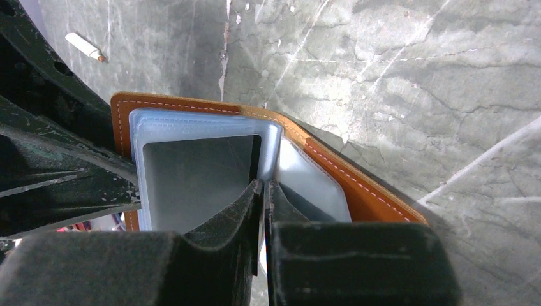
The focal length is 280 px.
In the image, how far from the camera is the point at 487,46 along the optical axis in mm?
76

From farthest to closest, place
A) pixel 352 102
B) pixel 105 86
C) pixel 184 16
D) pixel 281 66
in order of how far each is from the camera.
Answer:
pixel 105 86
pixel 184 16
pixel 281 66
pixel 352 102

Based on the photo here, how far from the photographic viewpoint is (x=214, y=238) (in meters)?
0.074

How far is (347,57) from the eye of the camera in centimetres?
10.5

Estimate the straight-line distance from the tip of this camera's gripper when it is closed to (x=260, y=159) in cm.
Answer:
1.6

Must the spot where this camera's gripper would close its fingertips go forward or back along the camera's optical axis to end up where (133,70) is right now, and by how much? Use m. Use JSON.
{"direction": "forward", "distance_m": 0.104}

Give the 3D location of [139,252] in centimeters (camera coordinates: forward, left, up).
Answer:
(3.2, 1.6, -1.2)

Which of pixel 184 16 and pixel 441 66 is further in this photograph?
pixel 184 16

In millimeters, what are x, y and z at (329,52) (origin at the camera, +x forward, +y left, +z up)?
(110, -21, 39)

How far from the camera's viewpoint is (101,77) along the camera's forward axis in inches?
12.91

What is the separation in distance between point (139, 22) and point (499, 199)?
9.92 inches

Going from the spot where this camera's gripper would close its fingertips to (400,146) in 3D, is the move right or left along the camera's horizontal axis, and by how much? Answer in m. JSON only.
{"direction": "right", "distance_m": 0.051}

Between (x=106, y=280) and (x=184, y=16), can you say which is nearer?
(x=106, y=280)

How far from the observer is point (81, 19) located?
1.052 feet

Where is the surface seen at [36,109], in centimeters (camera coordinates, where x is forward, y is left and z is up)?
(14.0, 12.2, 2.1)

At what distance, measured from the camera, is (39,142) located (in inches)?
4.47

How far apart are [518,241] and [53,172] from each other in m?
0.182

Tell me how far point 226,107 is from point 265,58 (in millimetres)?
30

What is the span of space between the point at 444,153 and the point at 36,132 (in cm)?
15.6

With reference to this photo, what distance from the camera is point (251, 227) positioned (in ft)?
0.325

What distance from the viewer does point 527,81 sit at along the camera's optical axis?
0.236 feet

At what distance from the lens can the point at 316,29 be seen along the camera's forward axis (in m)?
0.111

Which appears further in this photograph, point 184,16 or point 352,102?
point 184,16

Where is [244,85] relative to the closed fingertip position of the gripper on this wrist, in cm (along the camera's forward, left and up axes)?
(0.2, 1.1, 5.5)

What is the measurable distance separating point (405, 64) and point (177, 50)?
0.504ft

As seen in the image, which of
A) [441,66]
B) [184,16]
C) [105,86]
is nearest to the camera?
[441,66]

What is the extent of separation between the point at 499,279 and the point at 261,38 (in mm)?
132
